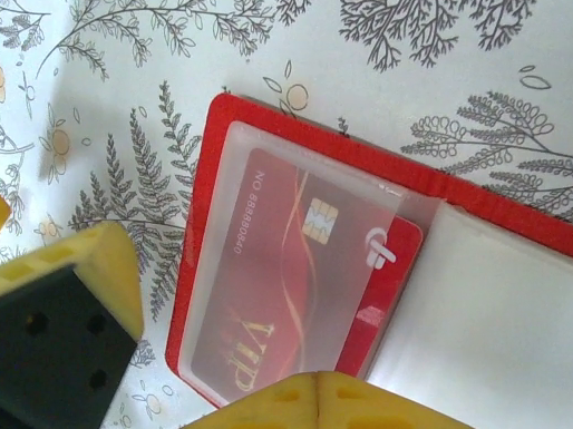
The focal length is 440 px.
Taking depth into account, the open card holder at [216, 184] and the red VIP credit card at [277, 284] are 1.6in apart.
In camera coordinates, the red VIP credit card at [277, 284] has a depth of 5.5in.
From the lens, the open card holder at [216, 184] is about 5.8in away.
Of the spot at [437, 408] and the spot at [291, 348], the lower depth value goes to the spot at [437, 408].
